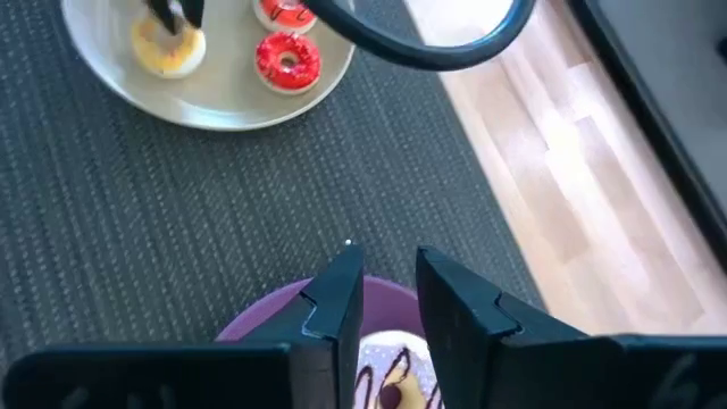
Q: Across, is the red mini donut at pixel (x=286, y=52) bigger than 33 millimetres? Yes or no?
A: yes
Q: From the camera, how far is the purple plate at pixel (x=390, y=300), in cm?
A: 25.2 centimetres
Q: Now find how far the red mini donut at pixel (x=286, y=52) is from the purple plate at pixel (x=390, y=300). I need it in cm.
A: 19.8 centimetres
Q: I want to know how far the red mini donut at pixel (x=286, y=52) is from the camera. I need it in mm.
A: 280 millimetres
